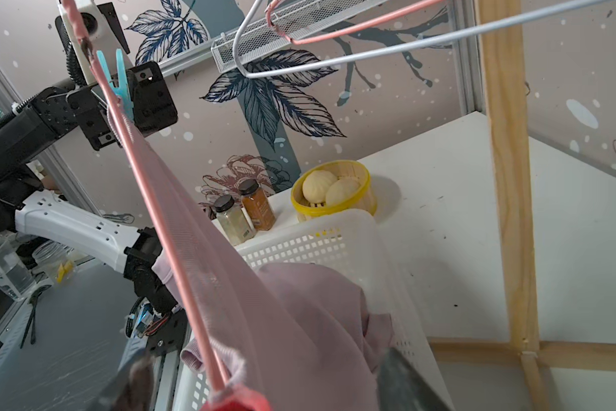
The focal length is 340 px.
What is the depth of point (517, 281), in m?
0.322
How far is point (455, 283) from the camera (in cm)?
47.0
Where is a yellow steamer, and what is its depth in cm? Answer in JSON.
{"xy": [333, 190], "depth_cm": 65.6}
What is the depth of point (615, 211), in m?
0.461
